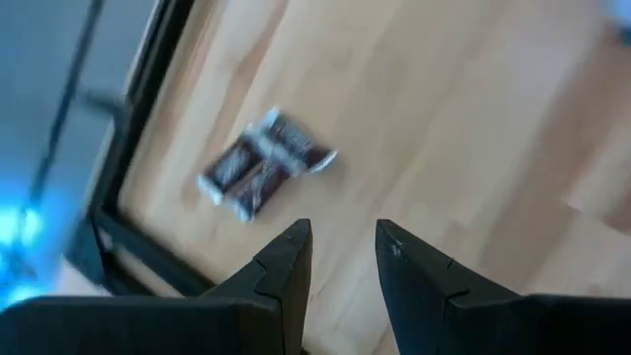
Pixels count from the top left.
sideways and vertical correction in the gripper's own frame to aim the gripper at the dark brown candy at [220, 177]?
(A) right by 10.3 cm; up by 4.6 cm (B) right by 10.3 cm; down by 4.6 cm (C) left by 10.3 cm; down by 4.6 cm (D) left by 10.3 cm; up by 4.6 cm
C
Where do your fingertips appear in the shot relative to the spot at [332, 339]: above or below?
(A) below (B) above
B
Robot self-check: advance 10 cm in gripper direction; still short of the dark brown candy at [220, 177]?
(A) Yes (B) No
A
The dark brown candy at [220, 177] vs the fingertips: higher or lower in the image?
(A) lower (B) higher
B
